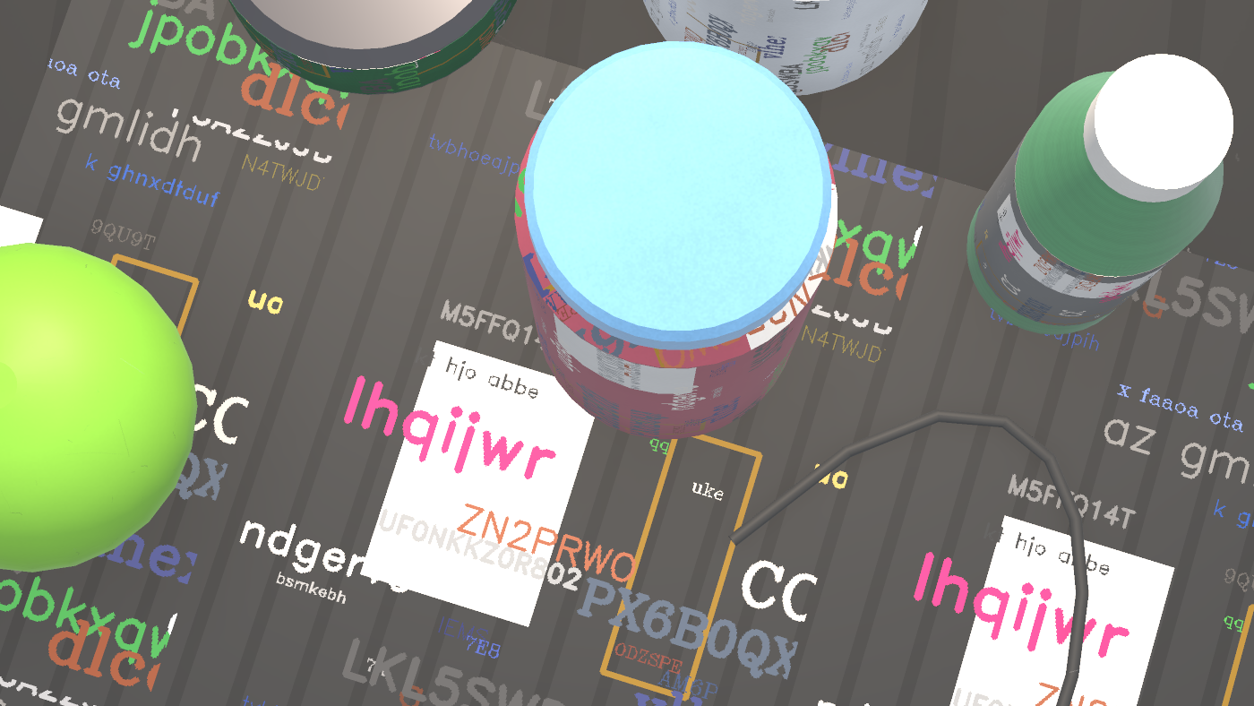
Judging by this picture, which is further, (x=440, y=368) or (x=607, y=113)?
(x=440, y=368)

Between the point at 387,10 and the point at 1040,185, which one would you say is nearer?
the point at 1040,185

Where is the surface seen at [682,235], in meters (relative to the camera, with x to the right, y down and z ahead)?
(0.012, -0.025, 0.520)

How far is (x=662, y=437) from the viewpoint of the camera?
2.162 feet

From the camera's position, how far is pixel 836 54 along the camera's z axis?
2.101 ft

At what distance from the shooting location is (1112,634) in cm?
66.0

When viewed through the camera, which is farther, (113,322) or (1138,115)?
(113,322)

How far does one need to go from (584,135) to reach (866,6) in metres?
0.112

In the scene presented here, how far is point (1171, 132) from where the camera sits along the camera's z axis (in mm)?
535

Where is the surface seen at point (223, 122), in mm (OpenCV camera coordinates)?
(-111, -63, 681)

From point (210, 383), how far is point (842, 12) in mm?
200

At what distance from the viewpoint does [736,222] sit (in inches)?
20.49

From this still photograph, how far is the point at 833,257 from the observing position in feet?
2.216

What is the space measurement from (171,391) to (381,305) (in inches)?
3.06

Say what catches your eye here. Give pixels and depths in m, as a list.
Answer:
- jar [674,236]: 0.520 m

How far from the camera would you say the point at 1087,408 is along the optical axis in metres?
0.669

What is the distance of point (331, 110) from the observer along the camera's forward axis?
2.236 ft

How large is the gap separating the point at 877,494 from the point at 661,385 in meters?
0.122
